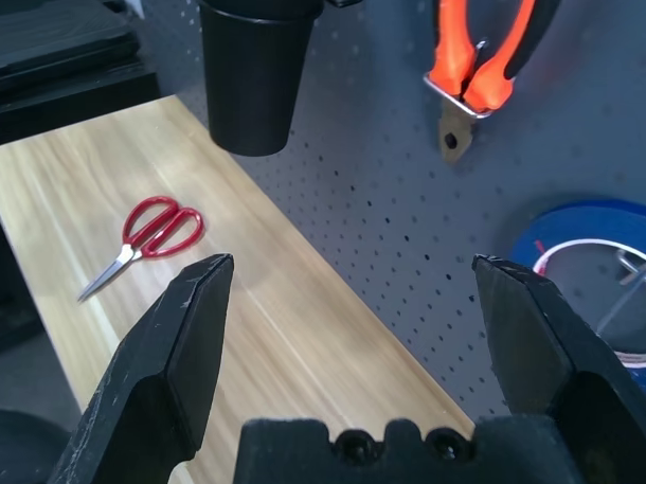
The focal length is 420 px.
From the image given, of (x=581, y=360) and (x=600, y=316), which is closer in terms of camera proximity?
(x=581, y=360)

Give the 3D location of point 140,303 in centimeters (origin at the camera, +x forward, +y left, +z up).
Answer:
(44.7, 19.5, -6.5)

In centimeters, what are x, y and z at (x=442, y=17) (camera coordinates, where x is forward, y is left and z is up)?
(20.3, -5.8, 10.9)

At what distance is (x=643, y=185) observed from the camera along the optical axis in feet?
0.67

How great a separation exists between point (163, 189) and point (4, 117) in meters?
0.48

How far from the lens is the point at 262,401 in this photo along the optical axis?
15.61 inches

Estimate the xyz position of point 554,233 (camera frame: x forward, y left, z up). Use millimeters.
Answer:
(239, -132, 5)

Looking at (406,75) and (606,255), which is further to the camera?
(406,75)

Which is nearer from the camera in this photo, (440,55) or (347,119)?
(440,55)

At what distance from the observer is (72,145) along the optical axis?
0.59m

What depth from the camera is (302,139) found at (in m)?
0.43

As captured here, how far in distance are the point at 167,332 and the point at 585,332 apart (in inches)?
3.36

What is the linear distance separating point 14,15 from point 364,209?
38.30 inches

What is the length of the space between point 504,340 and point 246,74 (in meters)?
0.23

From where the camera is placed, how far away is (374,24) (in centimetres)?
29.3

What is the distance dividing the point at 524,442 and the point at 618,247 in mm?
208

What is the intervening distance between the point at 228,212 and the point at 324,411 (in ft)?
0.92

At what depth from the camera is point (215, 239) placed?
516mm

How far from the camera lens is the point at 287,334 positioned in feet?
1.46

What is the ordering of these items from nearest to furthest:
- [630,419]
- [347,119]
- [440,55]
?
[630,419] → [440,55] → [347,119]

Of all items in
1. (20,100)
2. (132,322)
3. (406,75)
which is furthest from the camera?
(20,100)

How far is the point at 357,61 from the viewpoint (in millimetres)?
322

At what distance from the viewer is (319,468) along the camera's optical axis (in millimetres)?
54
